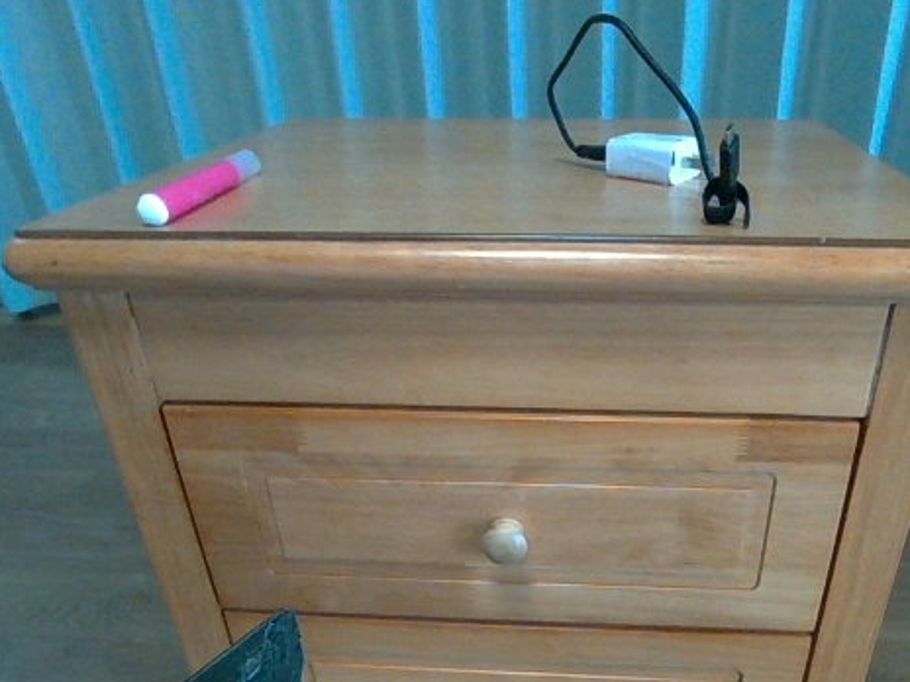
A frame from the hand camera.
### What distance separates the round knob at (506, 543) from the camera?
[A] 43 cm
[B] 28 cm
[A]

### I want to know how far the pink marker is from the camera.
[A] 39 cm
[B] 66 cm
[A]

### how far away is the pink marker at (171, 200) from the round knob at (506, 543)
[A] 16 cm
[B] 25 cm
[B]

### How long is the drawer at (336, 512) from one end to the other?
[A] 52 cm
[B] 26 cm
[C] 36 cm
[C]

